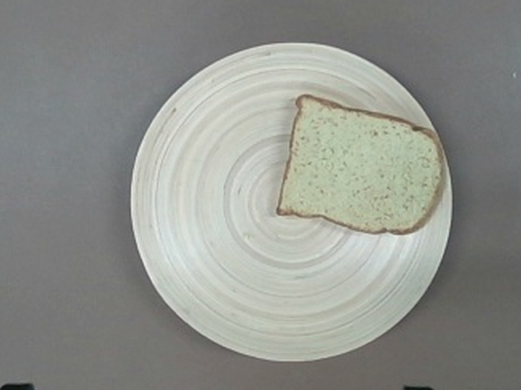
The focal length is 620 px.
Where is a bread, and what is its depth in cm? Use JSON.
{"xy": [363, 167], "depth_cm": 56.9}
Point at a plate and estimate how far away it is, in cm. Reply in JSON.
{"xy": [222, 232], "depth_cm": 60.9}
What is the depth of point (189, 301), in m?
0.599
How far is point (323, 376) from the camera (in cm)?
63.1
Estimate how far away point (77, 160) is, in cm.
62.8
